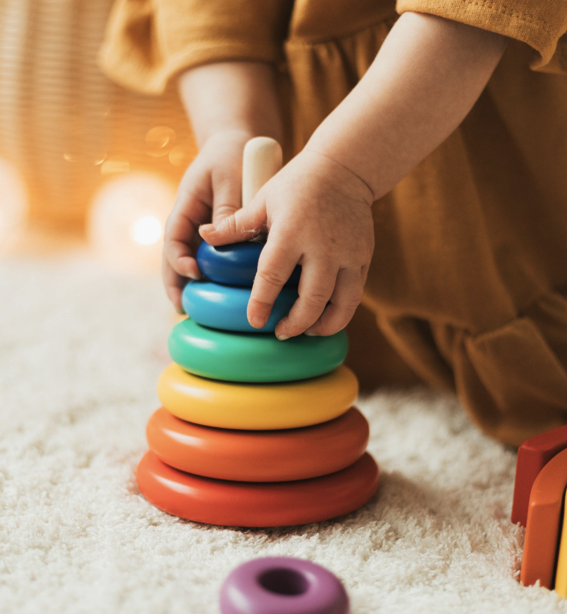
Camera distance of the yellow ring located at <257, 400>?
A. 452mm
B. 256mm
Answer: A
For my lab report, what is the width of the wooden peg? Roughly is fine.
Answer: 18mm.
Work out how long the green ring located at <253, 353> is.
A. 39mm
B. 83mm
Answer: B
What is the real-world size of the yellow ring located at <257, 400> at its longest?
A. 19mm
B. 42mm
C. 91mm
Answer: C
